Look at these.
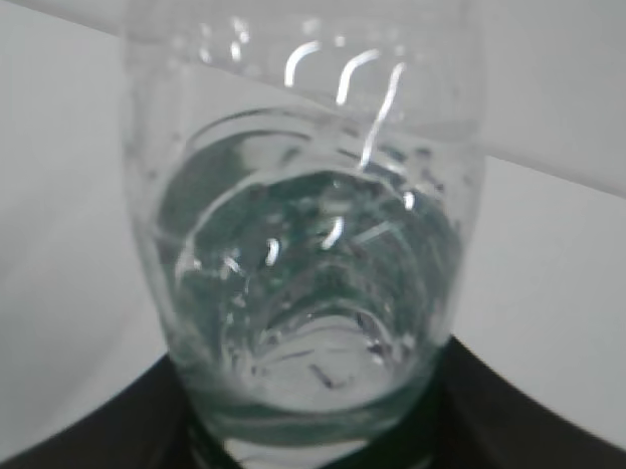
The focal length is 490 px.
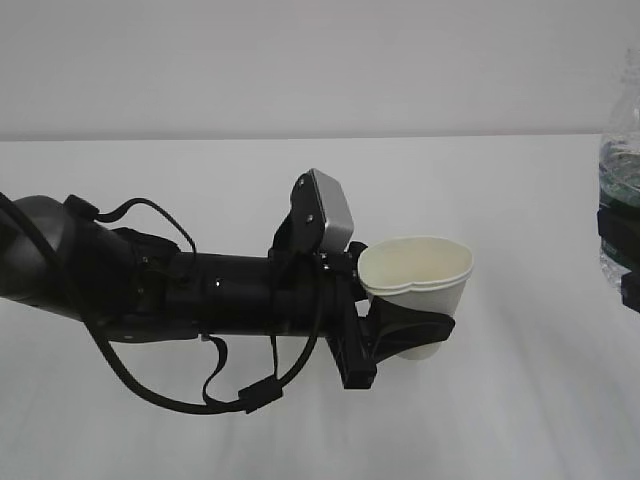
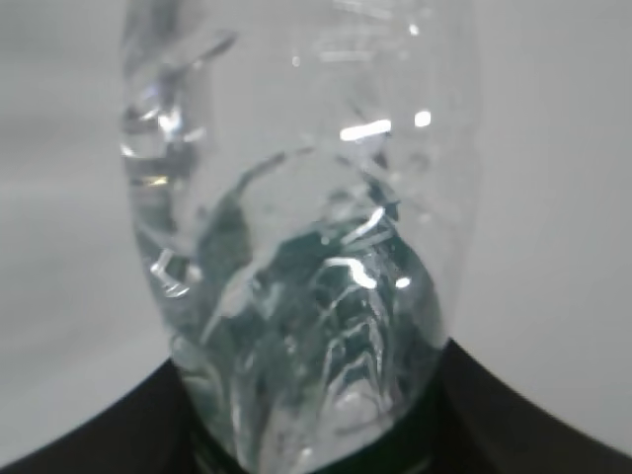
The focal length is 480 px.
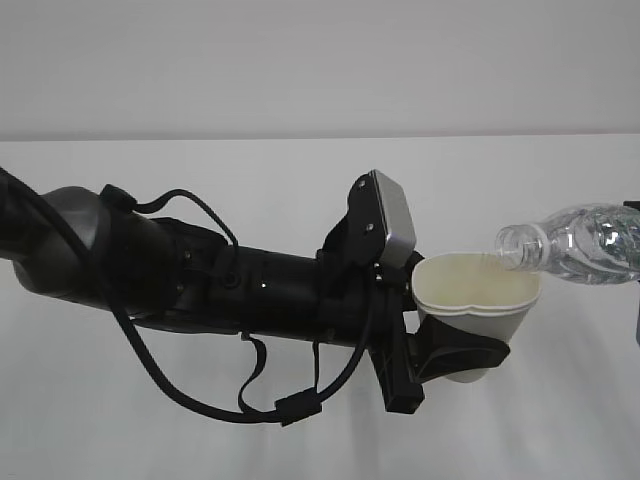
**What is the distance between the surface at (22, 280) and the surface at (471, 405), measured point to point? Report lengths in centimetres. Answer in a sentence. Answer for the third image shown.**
It's about 24.8 centimetres.

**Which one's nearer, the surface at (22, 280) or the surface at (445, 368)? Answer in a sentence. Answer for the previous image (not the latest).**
The closer one is the surface at (445, 368).

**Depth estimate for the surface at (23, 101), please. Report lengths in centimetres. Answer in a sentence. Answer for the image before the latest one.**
I'd estimate 25.1 centimetres.

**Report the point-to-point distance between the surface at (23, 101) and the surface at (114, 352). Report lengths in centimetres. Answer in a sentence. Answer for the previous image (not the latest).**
My estimate is 15.1 centimetres.

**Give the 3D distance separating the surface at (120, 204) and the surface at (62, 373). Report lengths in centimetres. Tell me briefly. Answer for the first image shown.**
15.3 centimetres

